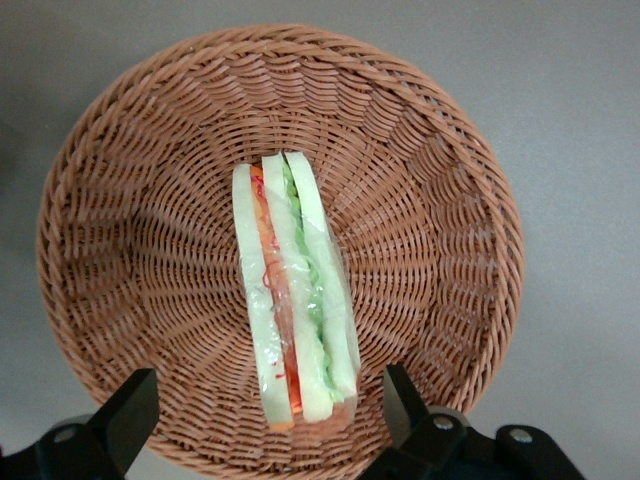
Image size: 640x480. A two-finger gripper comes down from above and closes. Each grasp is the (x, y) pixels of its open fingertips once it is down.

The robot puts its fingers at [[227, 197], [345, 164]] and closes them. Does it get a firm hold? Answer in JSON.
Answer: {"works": false, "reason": "off_balance"}

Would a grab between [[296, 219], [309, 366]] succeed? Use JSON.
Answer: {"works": false, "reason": "finger_hits_object"}

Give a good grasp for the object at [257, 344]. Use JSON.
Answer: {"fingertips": [[241, 309], [368, 288]]}

